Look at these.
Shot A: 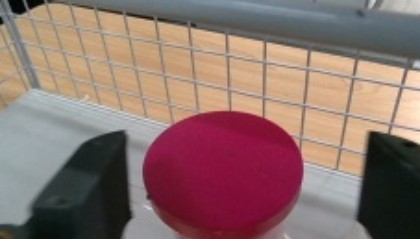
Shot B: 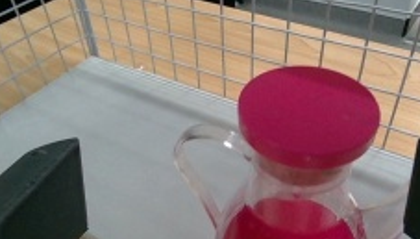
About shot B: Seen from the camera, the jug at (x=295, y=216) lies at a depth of 13.2 cm.
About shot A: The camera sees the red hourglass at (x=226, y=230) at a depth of 8.3 cm.
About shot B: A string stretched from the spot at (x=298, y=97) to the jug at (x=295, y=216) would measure 3.9 cm.
